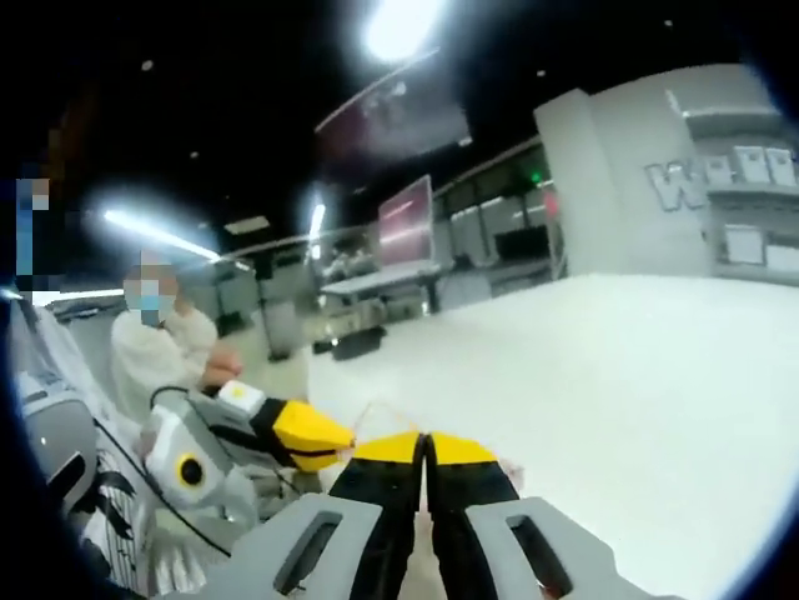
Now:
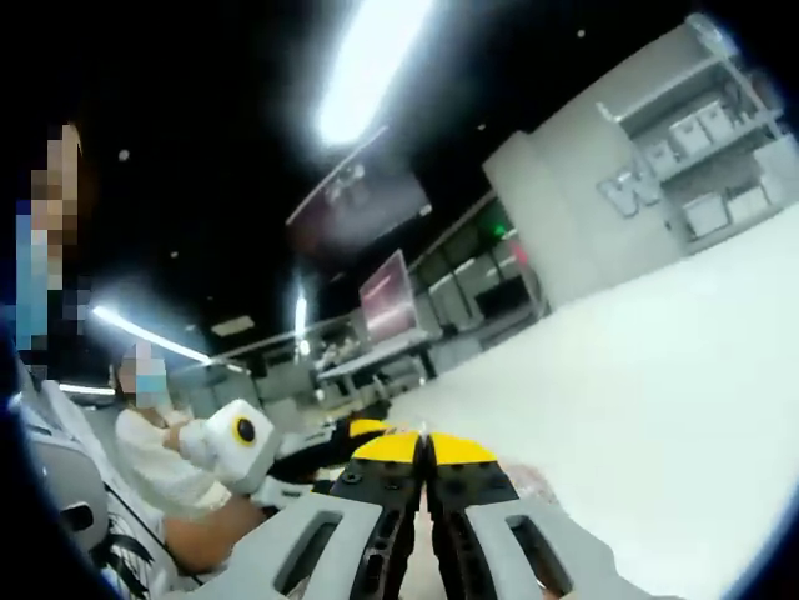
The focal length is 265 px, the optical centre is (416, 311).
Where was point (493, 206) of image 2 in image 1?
[535, 152]
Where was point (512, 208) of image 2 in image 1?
[554, 160]
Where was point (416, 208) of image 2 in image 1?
[455, 137]
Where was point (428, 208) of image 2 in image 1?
[468, 140]
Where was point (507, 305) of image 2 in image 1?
[525, 252]
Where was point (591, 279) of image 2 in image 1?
[614, 255]
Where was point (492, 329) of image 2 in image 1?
[505, 272]
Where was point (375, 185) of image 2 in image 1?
[415, 105]
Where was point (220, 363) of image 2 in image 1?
[228, 260]
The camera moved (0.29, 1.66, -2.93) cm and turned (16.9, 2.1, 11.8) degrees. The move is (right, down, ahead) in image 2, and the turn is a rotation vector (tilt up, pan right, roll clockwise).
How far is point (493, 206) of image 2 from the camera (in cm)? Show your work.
In image 1: (535, 152)
Lens distortion: too large to triangulate
Estimated depth ≈ 359.8 cm
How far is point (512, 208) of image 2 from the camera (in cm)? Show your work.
In image 1: (554, 160)
Lens distortion: too large to triangulate
Estimated depth ≈ 283.0 cm
